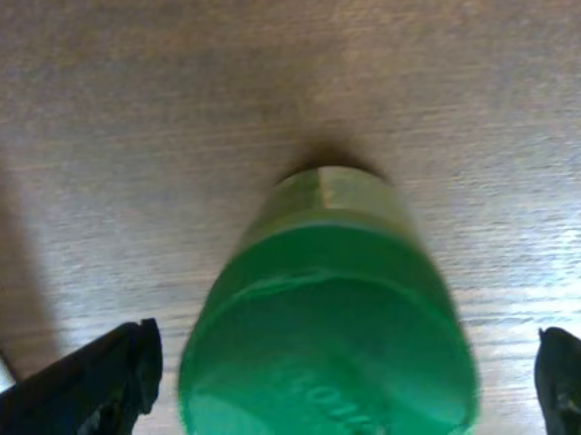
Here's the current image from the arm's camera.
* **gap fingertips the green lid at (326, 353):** 0.9 cm
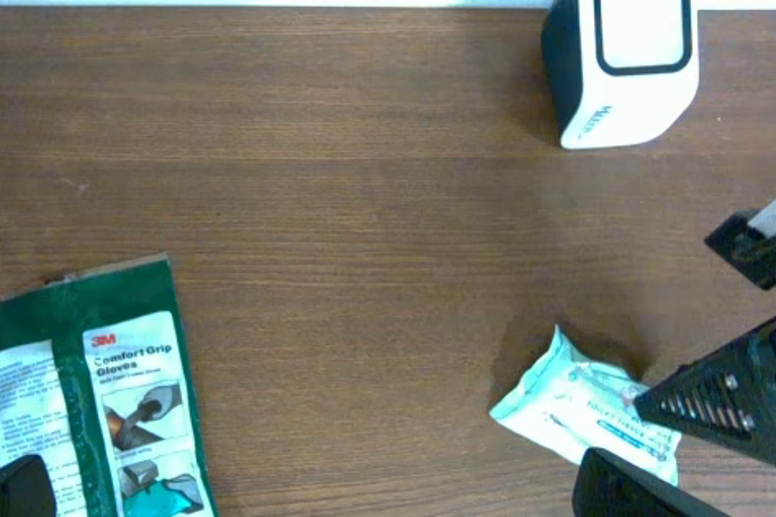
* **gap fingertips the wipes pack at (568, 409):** 32.4 cm
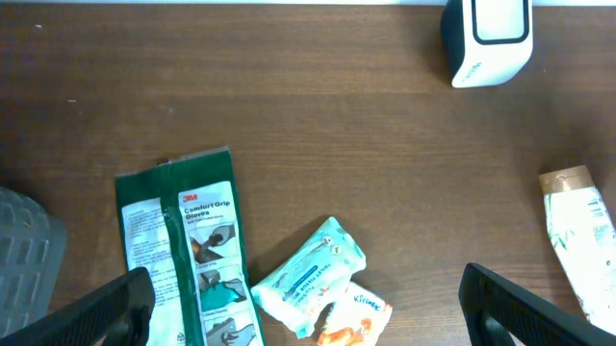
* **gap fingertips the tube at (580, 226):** 40.5 cm
